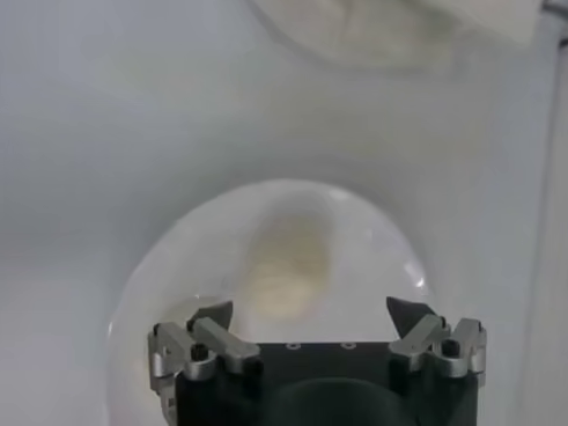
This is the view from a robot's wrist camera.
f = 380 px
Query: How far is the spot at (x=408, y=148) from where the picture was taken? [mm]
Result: about 401 millimeters
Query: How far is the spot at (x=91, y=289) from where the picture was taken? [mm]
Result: about 311 millimeters
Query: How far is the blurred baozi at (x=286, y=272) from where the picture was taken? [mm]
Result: about 358 millimeters
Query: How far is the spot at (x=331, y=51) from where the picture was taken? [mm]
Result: about 374 millimeters
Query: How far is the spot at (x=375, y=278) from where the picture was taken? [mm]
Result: about 386 millimeters
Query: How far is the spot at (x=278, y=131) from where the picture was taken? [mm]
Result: about 358 millimeters
